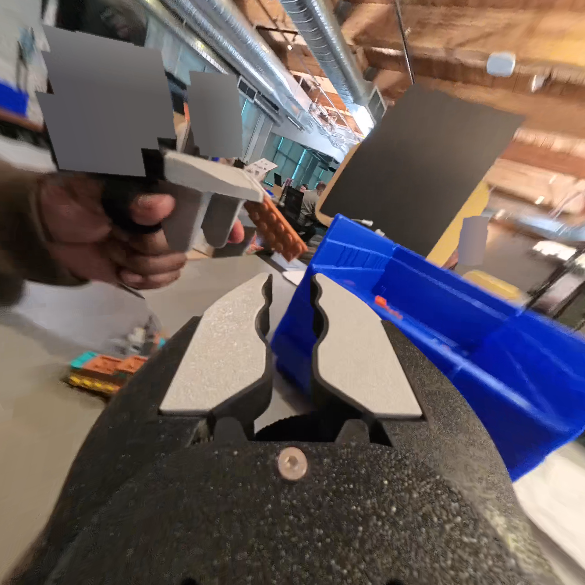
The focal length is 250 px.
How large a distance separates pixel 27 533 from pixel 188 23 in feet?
23.590

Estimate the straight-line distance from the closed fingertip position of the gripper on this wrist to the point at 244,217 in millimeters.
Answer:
484

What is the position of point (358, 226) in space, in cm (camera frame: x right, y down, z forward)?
(7.1, -7.1, 26.4)

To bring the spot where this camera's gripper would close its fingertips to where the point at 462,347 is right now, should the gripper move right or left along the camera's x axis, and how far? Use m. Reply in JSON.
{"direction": "right", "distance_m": 0.277}

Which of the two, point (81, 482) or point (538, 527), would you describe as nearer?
point (81, 482)

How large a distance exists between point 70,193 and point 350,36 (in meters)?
4.748

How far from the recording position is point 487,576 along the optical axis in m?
0.038

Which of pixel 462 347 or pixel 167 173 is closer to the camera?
pixel 167 173

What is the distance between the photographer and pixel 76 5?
5.58 inches

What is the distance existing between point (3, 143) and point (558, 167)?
631.5 centimetres

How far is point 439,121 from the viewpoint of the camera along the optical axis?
598mm

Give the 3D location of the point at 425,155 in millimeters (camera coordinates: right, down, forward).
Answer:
(314, -322, 578)

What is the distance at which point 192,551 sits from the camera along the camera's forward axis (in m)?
0.039

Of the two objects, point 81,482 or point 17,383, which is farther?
point 17,383

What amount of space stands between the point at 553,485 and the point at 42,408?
509 millimetres

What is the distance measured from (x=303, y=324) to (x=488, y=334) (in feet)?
1.089

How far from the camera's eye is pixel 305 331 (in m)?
0.240

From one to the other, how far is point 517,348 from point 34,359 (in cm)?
44.6

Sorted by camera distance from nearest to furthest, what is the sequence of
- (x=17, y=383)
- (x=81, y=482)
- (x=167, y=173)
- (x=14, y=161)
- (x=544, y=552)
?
(x=81, y=482), (x=167, y=173), (x=17, y=383), (x=544, y=552), (x=14, y=161)

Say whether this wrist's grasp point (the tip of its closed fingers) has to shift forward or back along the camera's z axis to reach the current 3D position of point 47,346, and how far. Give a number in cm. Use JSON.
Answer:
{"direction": "forward", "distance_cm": 4.3}

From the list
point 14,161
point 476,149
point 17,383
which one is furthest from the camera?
point 476,149

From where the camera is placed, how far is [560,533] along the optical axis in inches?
9.33

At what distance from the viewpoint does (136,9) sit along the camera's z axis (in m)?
0.161

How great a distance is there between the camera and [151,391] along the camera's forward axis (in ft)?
0.220

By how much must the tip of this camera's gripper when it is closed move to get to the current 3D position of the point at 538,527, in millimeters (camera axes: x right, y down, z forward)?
(237, 235, 92)

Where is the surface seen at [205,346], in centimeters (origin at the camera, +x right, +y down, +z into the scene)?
(-2.9, 1.8, 8.1)

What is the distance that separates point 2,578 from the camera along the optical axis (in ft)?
0.323
